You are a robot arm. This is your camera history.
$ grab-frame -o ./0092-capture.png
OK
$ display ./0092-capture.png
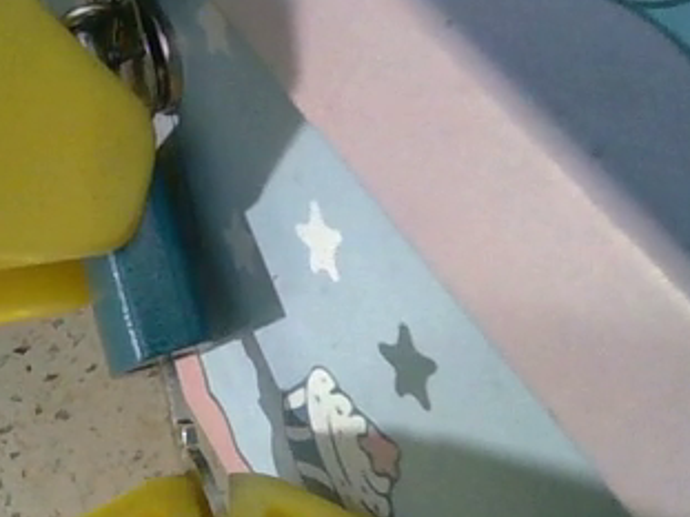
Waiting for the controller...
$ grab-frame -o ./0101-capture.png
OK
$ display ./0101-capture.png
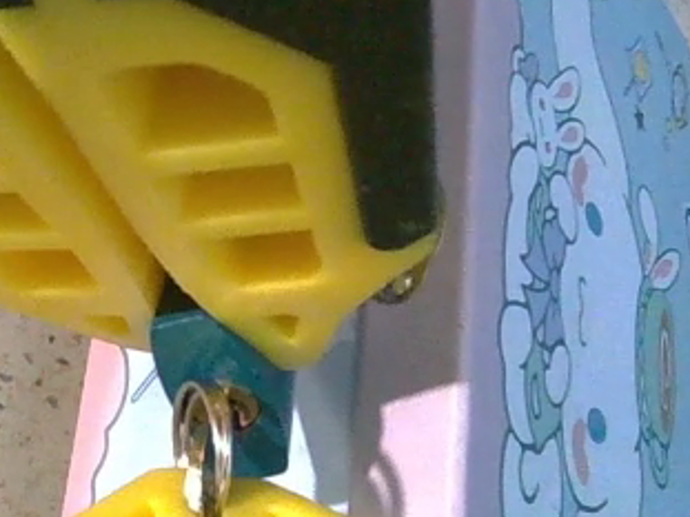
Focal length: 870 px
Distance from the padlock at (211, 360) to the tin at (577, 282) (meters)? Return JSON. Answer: {"estimate_m": 0.079}
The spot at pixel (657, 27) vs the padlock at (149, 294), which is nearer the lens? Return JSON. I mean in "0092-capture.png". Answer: {"estimate": "spot at pixel (657, 27)"}
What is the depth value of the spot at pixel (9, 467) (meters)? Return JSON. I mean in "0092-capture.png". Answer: {"estimate_m": 0.159}
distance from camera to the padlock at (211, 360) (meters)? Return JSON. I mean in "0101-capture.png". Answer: {"estimate_m": 0.092}
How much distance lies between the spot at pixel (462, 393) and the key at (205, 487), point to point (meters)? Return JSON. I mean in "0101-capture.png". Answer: {"estimate_m": 0.040}
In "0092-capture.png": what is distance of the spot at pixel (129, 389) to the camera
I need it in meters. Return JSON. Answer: {"estimate_m": 0.166}
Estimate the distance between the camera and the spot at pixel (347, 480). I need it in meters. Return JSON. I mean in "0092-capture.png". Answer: {"estimate_m": 0.088}
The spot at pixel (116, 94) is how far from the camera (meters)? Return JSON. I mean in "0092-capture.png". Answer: {"estimate_m": 0.082}
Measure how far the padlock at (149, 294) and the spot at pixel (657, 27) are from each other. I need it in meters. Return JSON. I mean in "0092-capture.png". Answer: {"estimate_m": 0.051}
